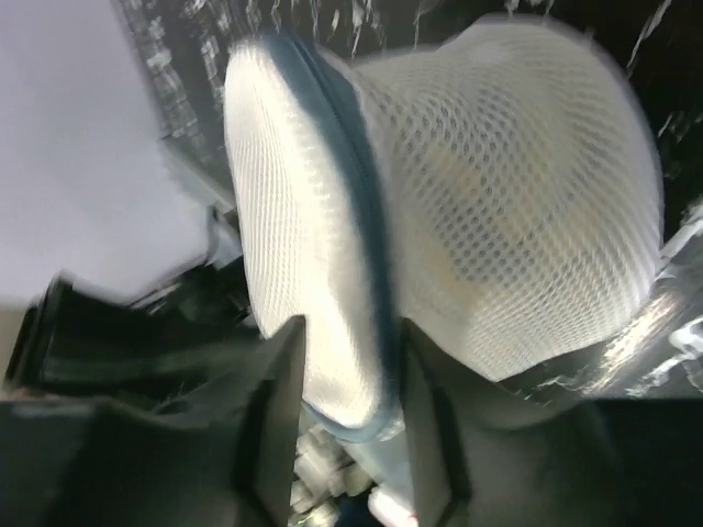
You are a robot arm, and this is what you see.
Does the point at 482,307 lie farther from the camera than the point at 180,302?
No
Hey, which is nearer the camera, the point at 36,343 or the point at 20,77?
The point at 36,343
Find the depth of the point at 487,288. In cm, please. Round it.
14 cm
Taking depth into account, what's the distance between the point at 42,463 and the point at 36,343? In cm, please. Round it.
23 cm
